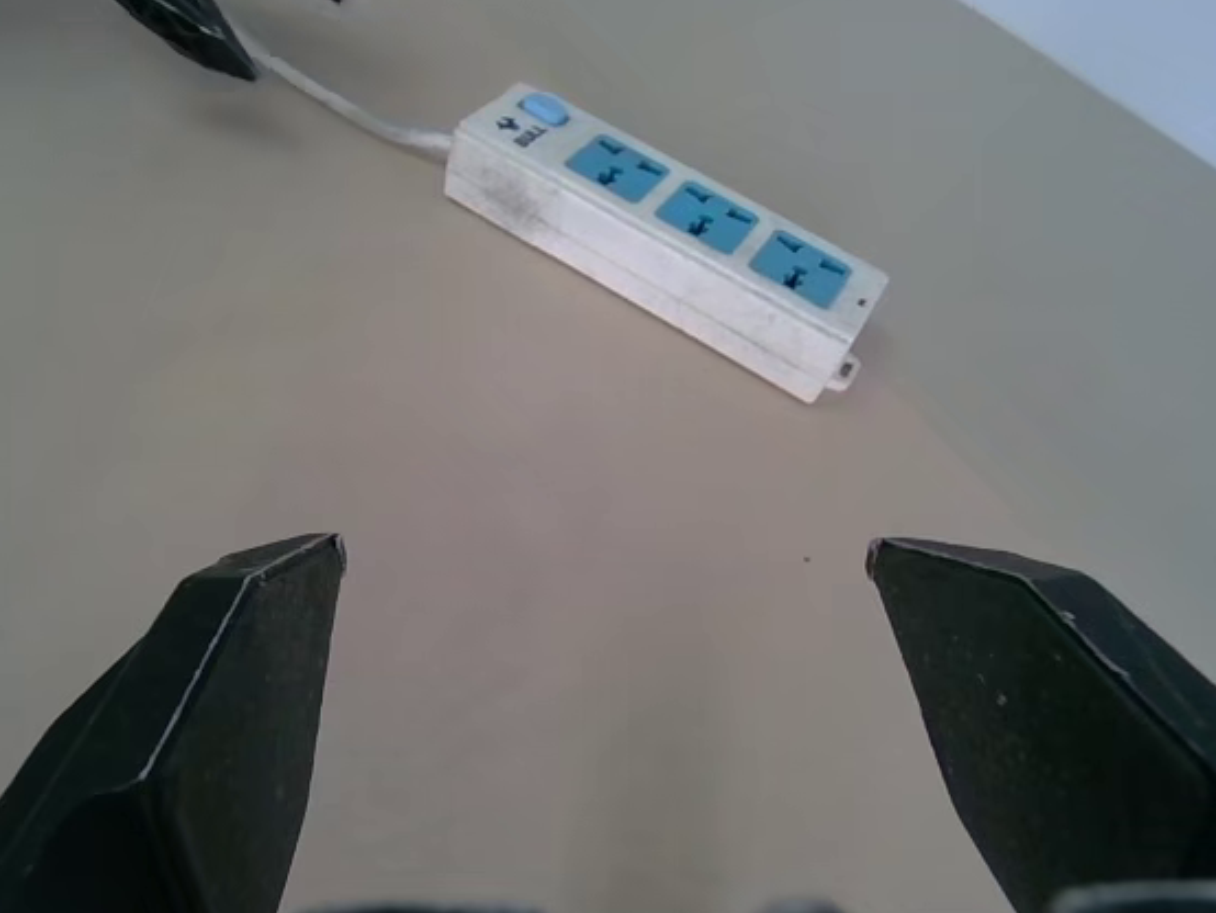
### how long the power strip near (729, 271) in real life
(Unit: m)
0.168

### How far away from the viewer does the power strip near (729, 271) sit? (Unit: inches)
12.4

